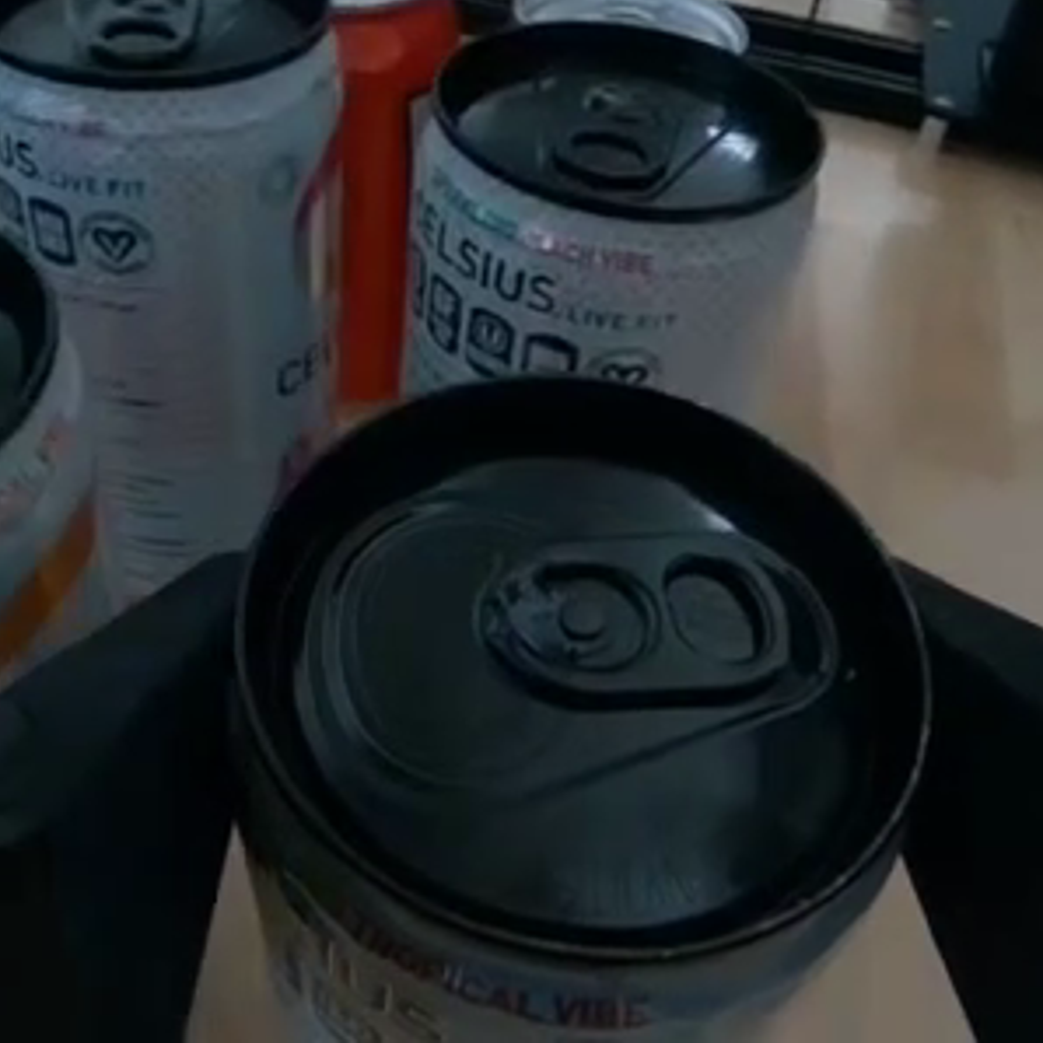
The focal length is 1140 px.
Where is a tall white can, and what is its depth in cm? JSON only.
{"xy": [621, 155], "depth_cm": 14.8}
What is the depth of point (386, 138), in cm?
26.8
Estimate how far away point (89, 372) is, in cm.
17.9
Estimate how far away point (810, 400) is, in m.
0.43
